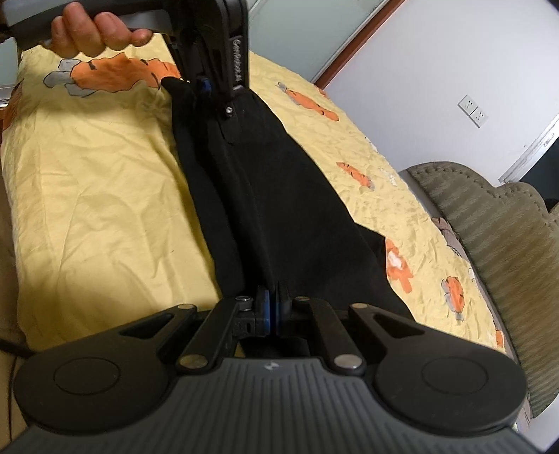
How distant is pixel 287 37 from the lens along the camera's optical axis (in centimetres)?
103.3

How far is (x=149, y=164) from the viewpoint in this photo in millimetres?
203

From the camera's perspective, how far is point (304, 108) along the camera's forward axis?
59.4cm

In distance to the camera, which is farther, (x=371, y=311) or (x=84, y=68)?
(x=84, y=68)

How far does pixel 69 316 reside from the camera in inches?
4.11

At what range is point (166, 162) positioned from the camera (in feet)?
0.711

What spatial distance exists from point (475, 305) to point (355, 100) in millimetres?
1296

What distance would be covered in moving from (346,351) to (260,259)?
111 millimetres

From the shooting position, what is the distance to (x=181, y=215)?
193mm

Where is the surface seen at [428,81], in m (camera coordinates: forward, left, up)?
(1.131, -0.836, 0.807)

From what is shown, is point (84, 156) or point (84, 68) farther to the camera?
point (84, 68)

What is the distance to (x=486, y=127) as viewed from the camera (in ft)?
3.293

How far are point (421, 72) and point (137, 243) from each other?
1595 mm

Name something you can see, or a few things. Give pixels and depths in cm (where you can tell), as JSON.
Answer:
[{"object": "pants", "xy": [280, 196]}, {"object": "green quilted headboard", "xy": [492, 252], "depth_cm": 105.7}]

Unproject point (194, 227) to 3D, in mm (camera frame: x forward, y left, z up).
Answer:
(190, 63, 0)

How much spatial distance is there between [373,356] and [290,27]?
134.3cm

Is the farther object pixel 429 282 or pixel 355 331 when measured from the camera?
pixel 429 282

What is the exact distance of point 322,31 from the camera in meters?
1.111
